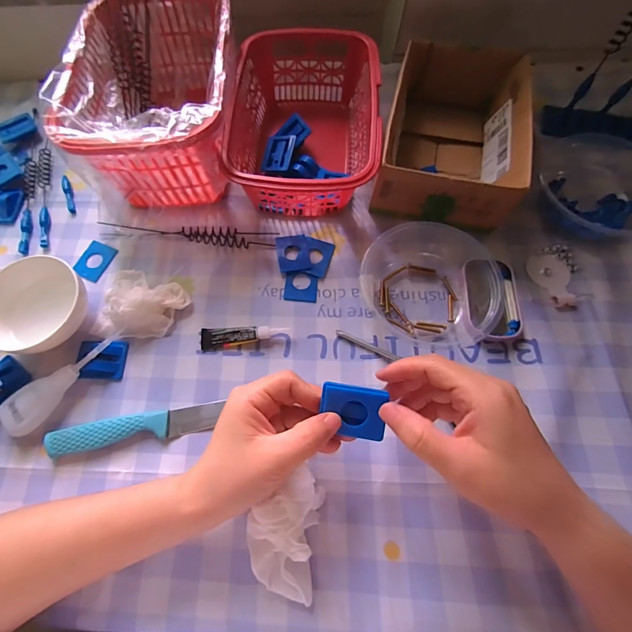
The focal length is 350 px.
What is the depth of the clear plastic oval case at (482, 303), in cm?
32.6
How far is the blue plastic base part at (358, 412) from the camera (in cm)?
24.0
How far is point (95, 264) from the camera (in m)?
0.36
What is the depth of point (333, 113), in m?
0.34
